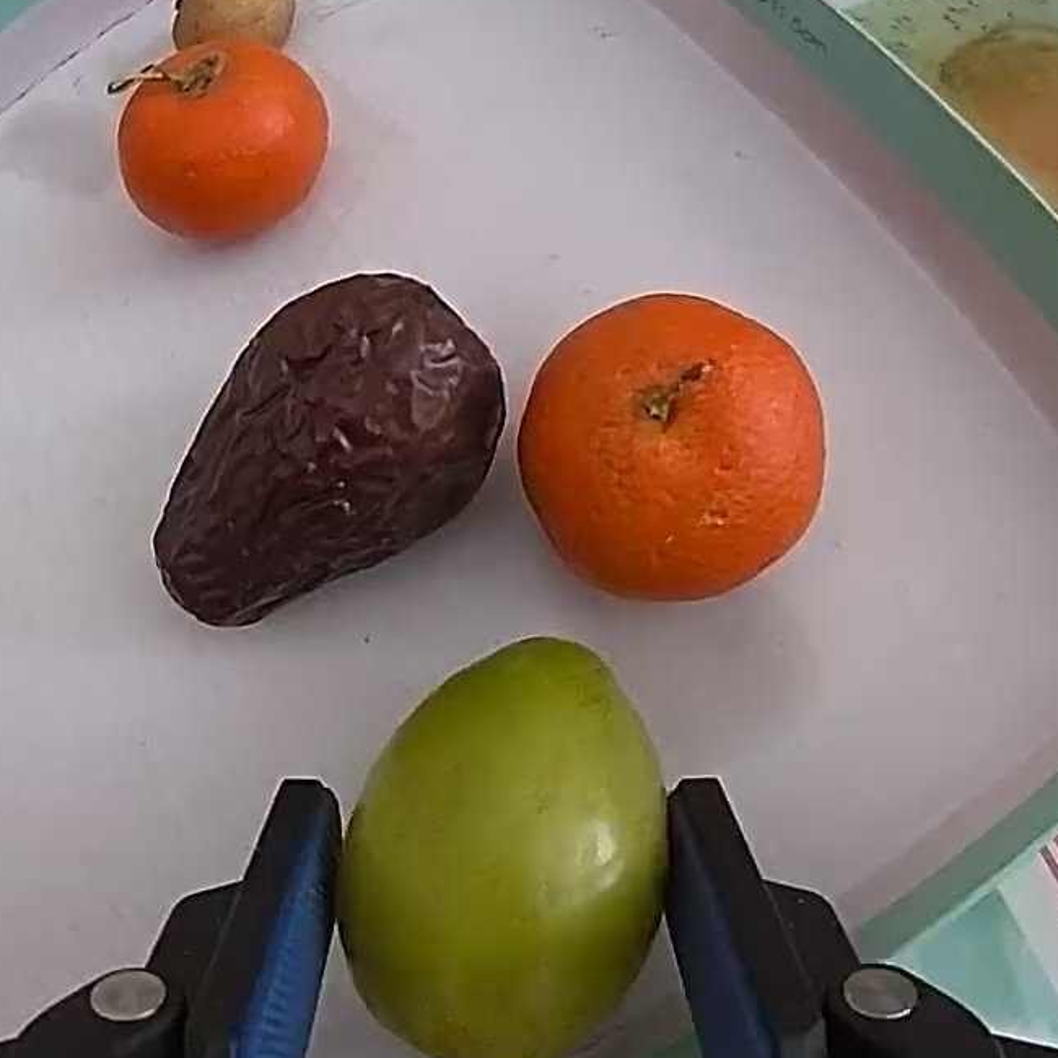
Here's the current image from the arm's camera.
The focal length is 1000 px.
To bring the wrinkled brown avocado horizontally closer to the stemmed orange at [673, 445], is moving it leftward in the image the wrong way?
yes
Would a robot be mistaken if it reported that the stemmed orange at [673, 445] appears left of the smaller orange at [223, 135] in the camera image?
yes
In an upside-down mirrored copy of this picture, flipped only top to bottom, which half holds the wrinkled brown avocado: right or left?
left
